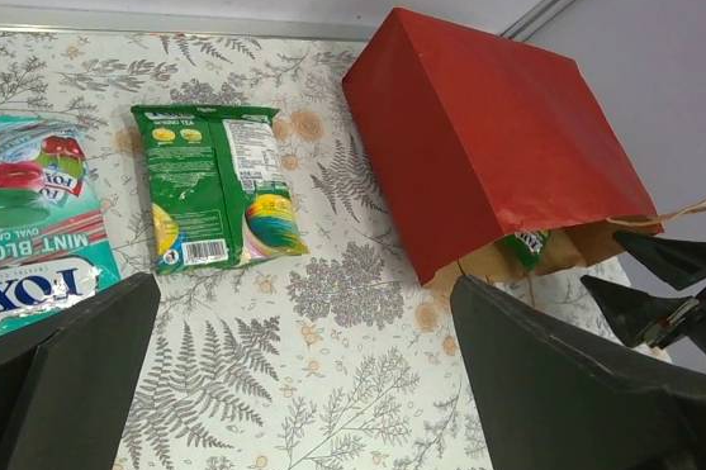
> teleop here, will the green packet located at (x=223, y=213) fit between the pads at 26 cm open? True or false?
True.
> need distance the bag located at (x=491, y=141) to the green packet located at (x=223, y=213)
~25.3 cm
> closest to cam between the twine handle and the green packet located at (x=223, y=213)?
Going with the green packet.
